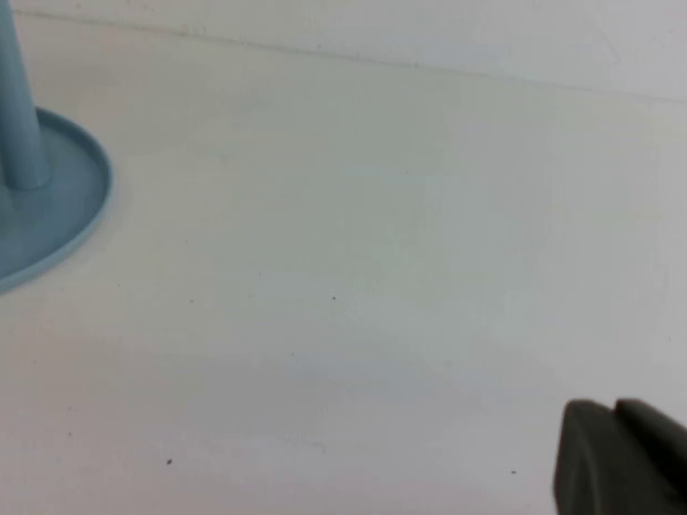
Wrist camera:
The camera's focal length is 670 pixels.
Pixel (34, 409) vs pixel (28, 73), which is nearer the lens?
pixel (34, 409)

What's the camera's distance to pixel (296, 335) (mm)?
about 328 millimetres

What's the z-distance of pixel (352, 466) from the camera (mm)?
about 279 millimetres

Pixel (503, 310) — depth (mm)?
about 362 millimetres

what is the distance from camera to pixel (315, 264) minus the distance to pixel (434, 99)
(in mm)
about -164 millimetres

